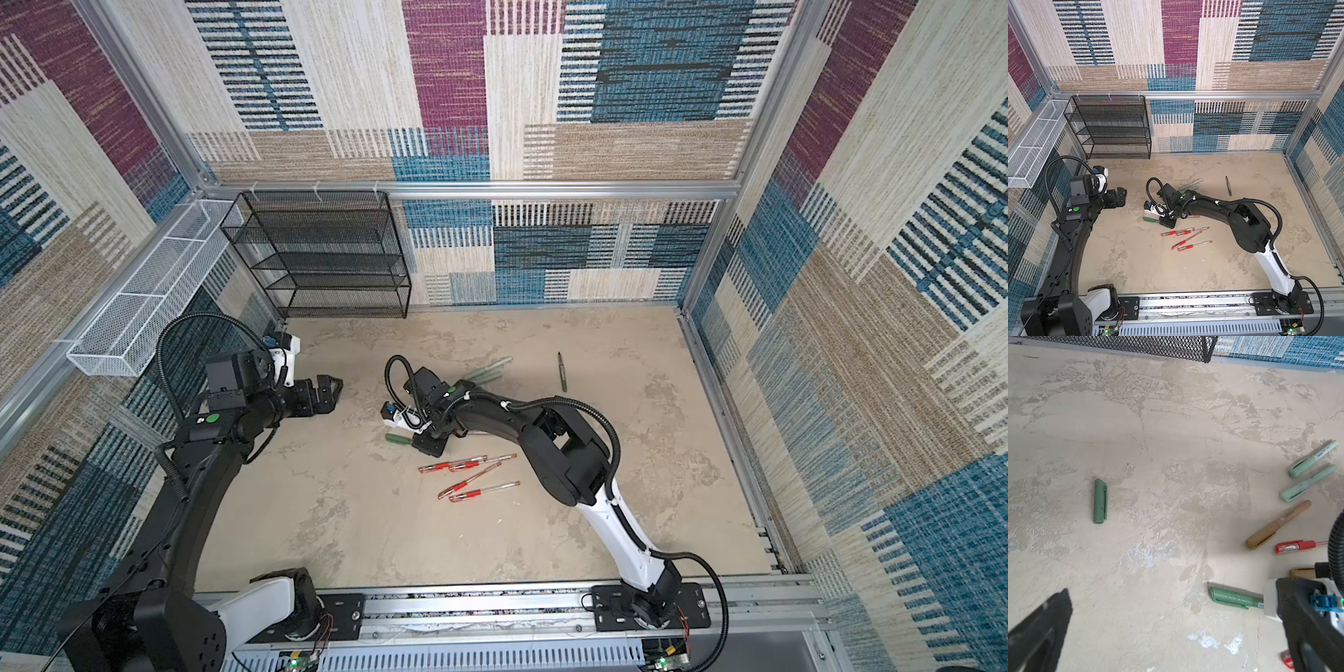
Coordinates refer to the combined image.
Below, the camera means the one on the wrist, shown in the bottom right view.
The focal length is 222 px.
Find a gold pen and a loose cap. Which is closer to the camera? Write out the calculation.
Gold pen: at (1278, 523), depth ≈ 33.5 cm
Loose cap: at (1099, 501), depth ≈ 30.0 cm
Comparison: 30.0 < 33.5
Closer to the camera: loose cap
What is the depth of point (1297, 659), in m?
0.08
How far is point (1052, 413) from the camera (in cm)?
35.1
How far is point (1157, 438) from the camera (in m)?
0.37
